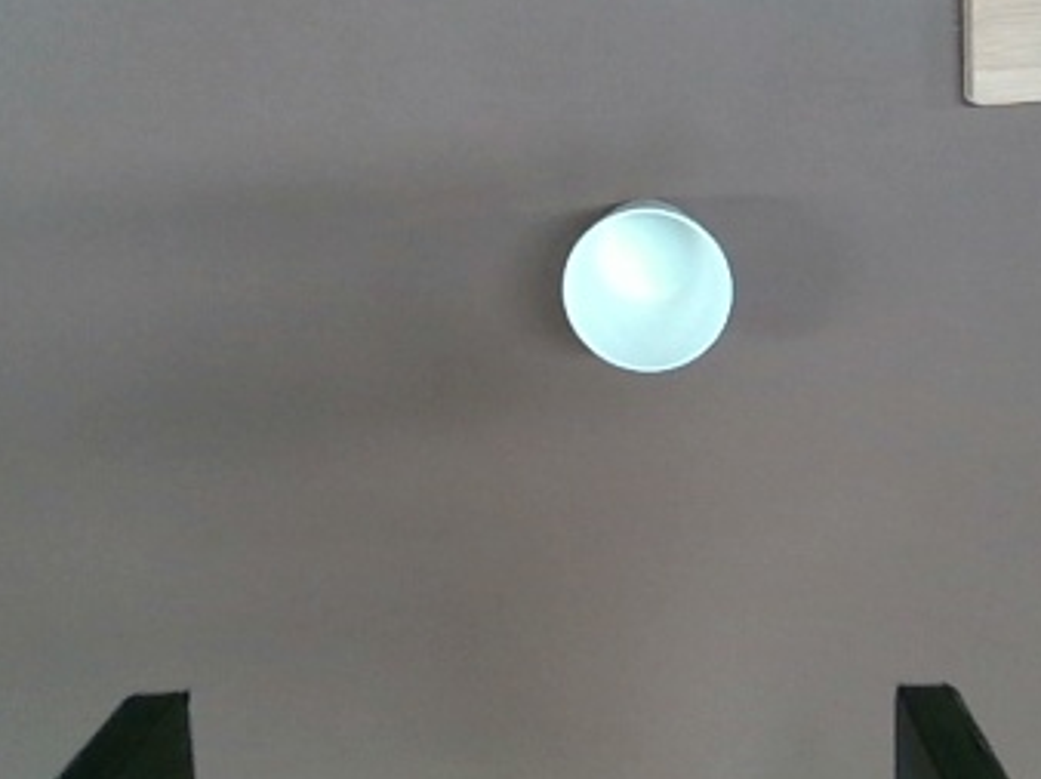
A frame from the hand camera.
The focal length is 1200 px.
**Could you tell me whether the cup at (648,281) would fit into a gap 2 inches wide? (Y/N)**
N

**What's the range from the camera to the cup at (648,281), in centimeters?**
approximately 59.7 centimeters

